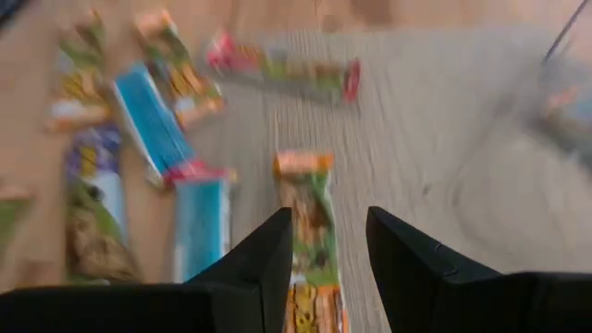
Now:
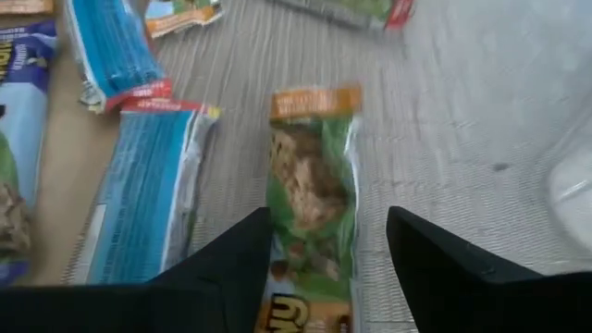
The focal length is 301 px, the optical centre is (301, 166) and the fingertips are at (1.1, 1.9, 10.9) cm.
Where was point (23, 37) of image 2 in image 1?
[100, 139]
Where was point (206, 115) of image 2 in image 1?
[230, 179]
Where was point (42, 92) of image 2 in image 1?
[119, 176]
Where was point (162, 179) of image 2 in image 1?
[211, 228]
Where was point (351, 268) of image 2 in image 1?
[337, 265]
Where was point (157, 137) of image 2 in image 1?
[205, 201]
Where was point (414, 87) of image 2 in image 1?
[367, 137]
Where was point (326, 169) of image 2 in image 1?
[316, 207]
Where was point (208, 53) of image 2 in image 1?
[223, 131]
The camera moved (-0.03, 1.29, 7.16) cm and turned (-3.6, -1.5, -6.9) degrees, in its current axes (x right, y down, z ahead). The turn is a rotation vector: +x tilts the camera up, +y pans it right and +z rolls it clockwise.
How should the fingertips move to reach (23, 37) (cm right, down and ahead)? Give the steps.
Match in image 1: (100, 139)
Lens distortion: small
Corrected for the turn = (100, 139) rotated by (3.6, 1.5, 6.9) degrees = (115, 97)
Disparity in x = 115 - 23 = 92 px
Pixels from centre = 115 - 301 = -186 px
Depth = (focal length * move right - pixels from centre * move ahead) / disparity = (301 * (-0.03) - (-186) * 7.16) / 92 = (-9.03 - (-1331.76)) / 92 = 1322.73 / 92 = 14.4 cm
Right of the camera: about -13.5 cm
Down from the camera: about -6.2 cm
Offset = (right, down, depth) - fingertips = (-13.5, -6.2, 14.4) - (1.1, 1.9, 10.9) = (-14.6, -8.1, 3.5) cm
Between the fingers? no
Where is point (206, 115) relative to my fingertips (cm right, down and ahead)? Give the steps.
Match in image 1: (230, 179)
Lens distortion: small
Corrected for the turn = (230, 179) rotated by (3.6, 1.5, 6.9) degrees = (238, 152)
Disparity in y = 152 - 115 = 37 px
Pixels from centre = 152 - 166 = -14 px
Depth = (focal length * move down - pixels from centre * move ahead) / disparity = (301 * 1.29 - (-14) * 7.16) / 37 = (388.29 - (-100.24)) / 37 = 488.53 / 37 = 13.2 cm
Right of the camera = (x - centre x) * depth / focal length = (206 - 301) * 13.2 / 301 = -4.2 cm
Down from the camera = (y - centre y) * depth / focal length = (115 - 166) * 13.2 / 301 = -2.2 cm
Offset = (right, down, depth) - fingertips = (-4.2, -2.2, 13.2) - (1.1, 1.9, 10.9) = (-5.3, -4.1, 2.3) cm
Between the fingers? no
